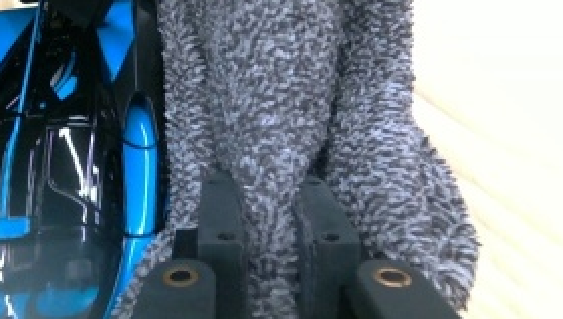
Which is the closer of the two, the spot at pixel [116, 134] or the spot at pixel [305, 285]?
The spot at pixel [305, 285] is closest.

Which is closer to where the photo was taken from, the spot at pixel [31, 103] or the spot at pixel [249, 91]?
The spot at pixel [249, 91].

Depth reading at the car located at [37, 182] (inches)?
Maybe 3.8 in.

How far off is the grey terry cloth located at [301, 69] from whoever took this picture (inches)?
I'd estimate 3.3 in.

Report the depth value at the spot at pixel [69, 289]. Measure in inches.
The camera is 3.4 in from the spot at pixel [69, 289].

Tell me the distance between the camera and the spot at pixel [75, 39]. Measure in inches.
Its depth is about 4.7 in.

From the camera, how far is the spot at pixel [481, 101] (inches)?
It's 5.8 in away.

